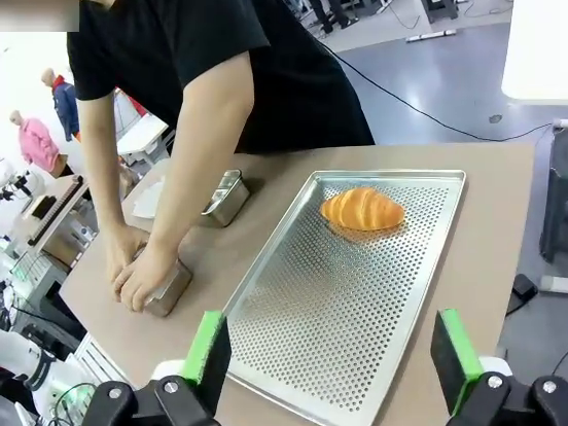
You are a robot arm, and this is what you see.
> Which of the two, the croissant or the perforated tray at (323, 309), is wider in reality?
The perforated tray.
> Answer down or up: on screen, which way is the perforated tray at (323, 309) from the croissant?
Down.
